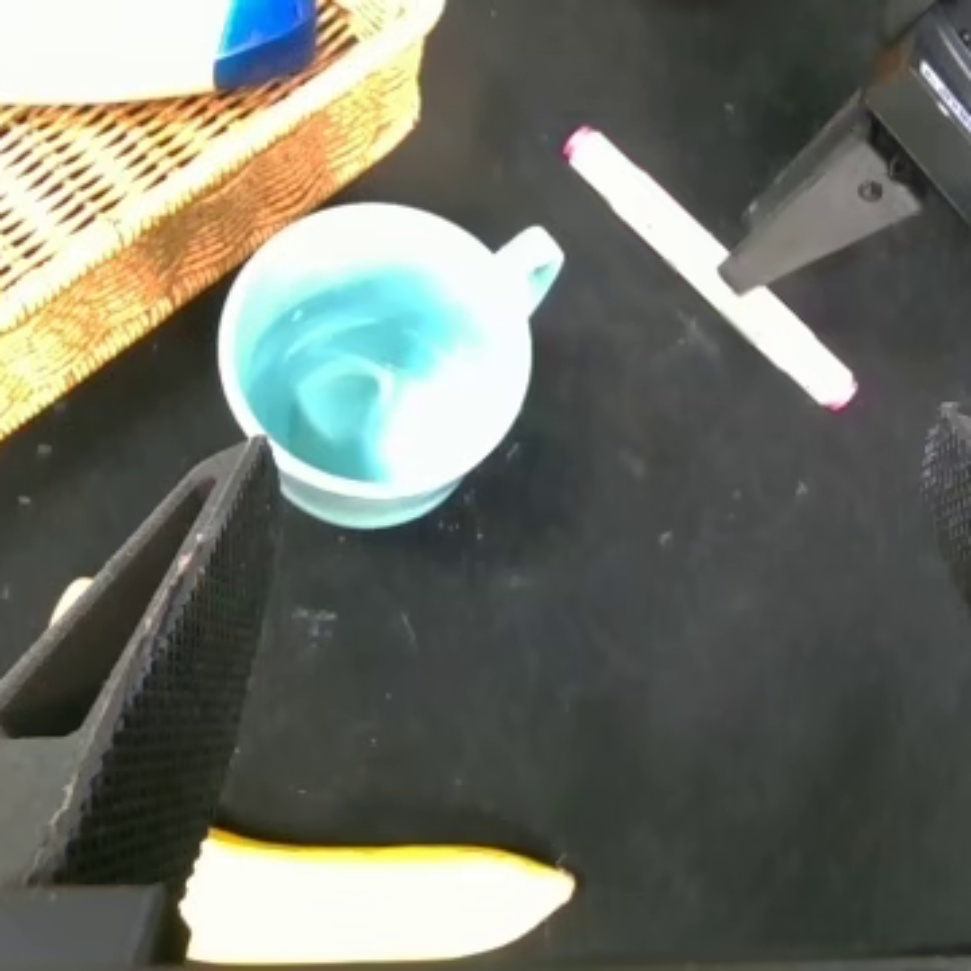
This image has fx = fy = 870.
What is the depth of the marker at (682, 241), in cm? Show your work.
True span ≈ 15.5 cm
Edges: (572, 136), (849, 401)
Apparent span = √((849 − 572)² + (401 − 136)²) = 383 px
Depth = focal length × true span / apparent span = 870 × 15.5 / 383 = 35.2 cm
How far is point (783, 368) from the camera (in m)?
0.35
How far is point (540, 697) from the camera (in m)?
0.31
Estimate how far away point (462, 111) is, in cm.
34.8
